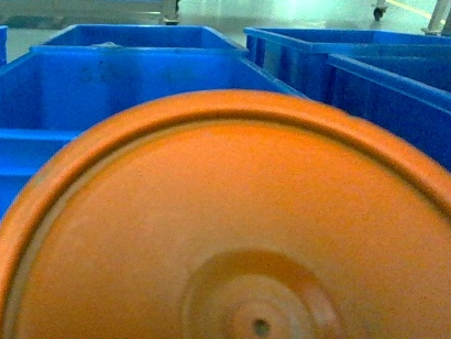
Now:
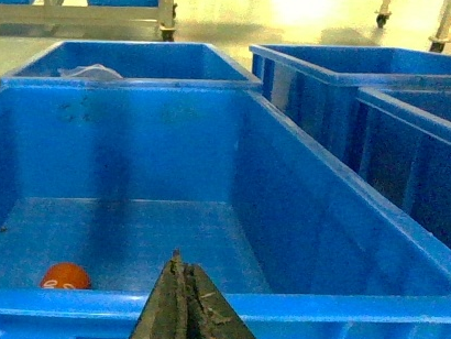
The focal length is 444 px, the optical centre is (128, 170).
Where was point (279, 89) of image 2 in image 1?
[269, 62]
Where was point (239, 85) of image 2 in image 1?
[229, 52]
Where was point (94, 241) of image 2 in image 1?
hidden
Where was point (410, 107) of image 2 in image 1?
[365, 64]
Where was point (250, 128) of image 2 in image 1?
[237, 85]
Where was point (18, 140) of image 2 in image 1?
[46, 97]
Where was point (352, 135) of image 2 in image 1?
[325, 95]
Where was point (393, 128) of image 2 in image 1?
[353, 82]
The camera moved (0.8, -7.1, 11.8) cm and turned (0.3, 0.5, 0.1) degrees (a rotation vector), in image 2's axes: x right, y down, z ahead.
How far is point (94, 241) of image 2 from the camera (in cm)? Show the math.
Same point in image 1: hidden, so can't triangulate
Depth ≈ 51.7 cm
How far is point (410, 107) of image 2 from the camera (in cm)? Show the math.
Same point in image 1: (365, 64)
Lens distortion: small
Corrected for the turn = (365, 64) rotated by (-0.3, -0.5, -0.1) degrees = (360, 67)
Disparity in x = 360 − 410 = -50 px
Pixels from centre = 360 − 128 = 232 px
Depth = (focal length × move right − pixels from centre × move ahead) / disparity = (444 × 0.8 − 232 × 11.8) / (-50) = (355.2 − 2737.6) / (-50) = -2382.4 / (-50) = 47.6 cm
